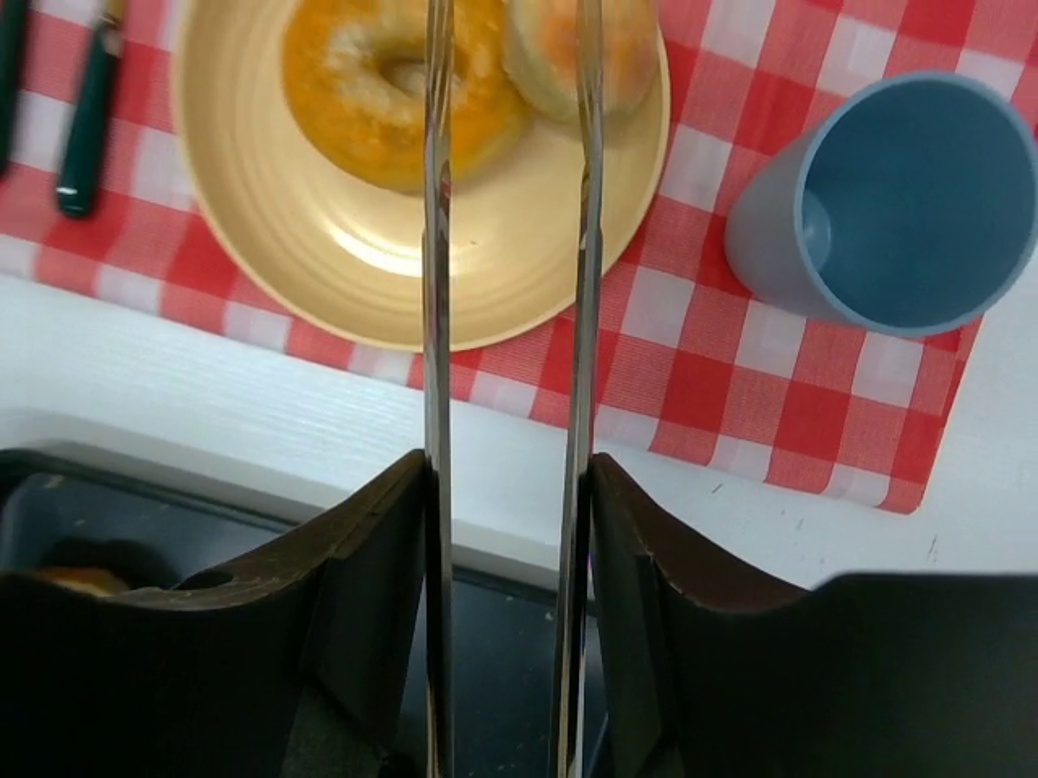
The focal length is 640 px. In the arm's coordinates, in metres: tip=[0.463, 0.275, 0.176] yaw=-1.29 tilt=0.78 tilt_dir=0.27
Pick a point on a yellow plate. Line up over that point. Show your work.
Yellow plate: at (330, 242)
Where the gripper would land: (518, 400)
Offset right in the picture ≈ -0.082 m
Offset up in the picture ≈ 0.069 m
Picture right, in the arm's axes = (cos(yaw), sin(yaw)) = (cos(-1.29), sin(-1.29)) = (0.277, -0.961)
Picture up, in the arm's axes = (-sin(yaw), cos(yaw)) = (0.961, 0.277)
Move = offset right × picture right + offset up × picture up = -0.082 × (0.277, -0.961) + 0.069 × (0.961, 0.277) = (0.044, 0.098) m
New position = tip + move = (0.463, 0.275) + (0.044, 0.098) = (0.507, 0.373) m
Length of the move = √(0.044² + 0.098²) = 0.107 m
Lined up before the move (within 0.02 m)? 0.107 ≥ 0.02, so no
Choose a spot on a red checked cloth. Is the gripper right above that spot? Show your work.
Red checked cloth: at (716, 380)
Where the gripper would land: (518, 400)
Offset right in the picture ≈ 0.091 m
Offset up in the picture ≈ 0.009 m
Picture right, in the arm's axes = (cos(yaw), sin(yaw)) = (cos(-1.29), sin(-1.29)) = (0.277, -0.961)
Picture up, in the arm's axes = (-sin(yaw), cos(yaw)) = (0.961, 0.277)
Move = offset right × picture right + offset up × picture up = 0.091 × (0.277, -0.961) + 0.009 × (0.961, 0.277) = (0.034, -0.085) m
New position = tip + move = (0.463, 0.275) + (0.034, -0.085) = (0.497, 0.190) m
Length of the move = √(0.034² + (-0.085)²) = 0.092 m
Lined up (within 0.02 m)? 0.092 ≥ 0.02, so no
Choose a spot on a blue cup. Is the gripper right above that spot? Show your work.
Blue cup: at (887, 222)
Where the gripper would land: (518, 400)
Offset right in the picture ≈ 0.152 m
Offset up in the picture ≈ 0.076 m
Picture right, in the arm's axes = (cos(yaw), sin(yaw)) = (cos(-1.29), sin(-1.29)) = (0.277, -0.961)
Picture up, in the arm's axes = (-sin(yaw), cos(yaw)) = (0.961, 0.277)
Move = offset right × picture right + offset up × picture up = 0.152 × (0.277, -0.961) + 0.076 × (0.961, 0.277) = (0.115, -0.125) m
New position = tip + move = (0.463, 0.275) + (0.115, -0.125) = (0.578, 0.150) m
Length of the move = √(0.115² + (-0.125)²) = 0.170 m
Lined up (within 0.02 m)? 0.170 ≥ 0.02, so no
